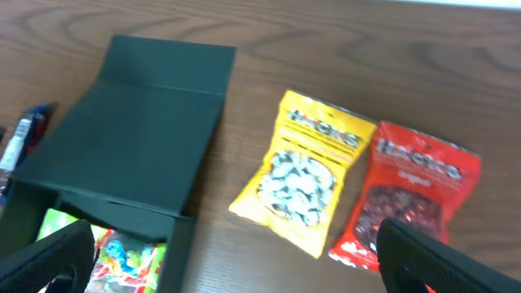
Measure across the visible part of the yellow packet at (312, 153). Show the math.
Physical size ≈ 16.6 cm
Edge pixels: (274, 231), (336, 107)
Size in the image = √((336 − 274)² + (231 − 107)²) = 139 px
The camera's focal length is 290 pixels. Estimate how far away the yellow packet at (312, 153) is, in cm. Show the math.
Depth = focal length × physical size ÷ size in the image = 290 × 16.6 ÷ 139 = 34.6 cm
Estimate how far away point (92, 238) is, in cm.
9.6
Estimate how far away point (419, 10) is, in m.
0.403
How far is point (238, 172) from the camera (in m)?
0.371
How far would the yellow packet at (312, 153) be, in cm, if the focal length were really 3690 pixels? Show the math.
Depth = focal length × physical size ÷ size in the image = 3690 × 16.6 ÷ 139 = 440.7 cm
